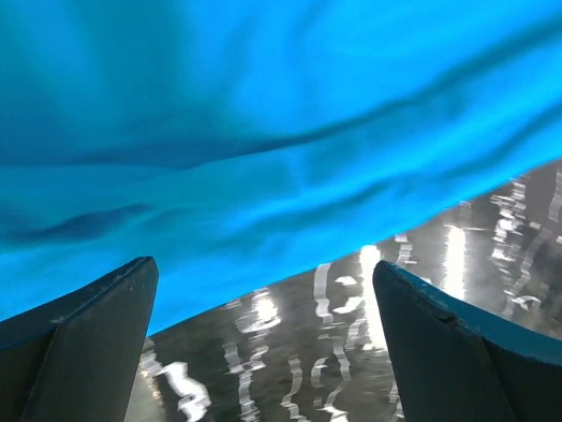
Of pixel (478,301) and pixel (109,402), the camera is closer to pixel (109,402).
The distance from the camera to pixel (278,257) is 21.6 cm.
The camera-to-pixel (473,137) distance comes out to 24.0 cm.
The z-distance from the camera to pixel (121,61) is 14.4 cm.
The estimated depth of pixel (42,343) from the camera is 7.4 cm.
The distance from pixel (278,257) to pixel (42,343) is 14.7 cm.
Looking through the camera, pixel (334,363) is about 28.0 cm away.
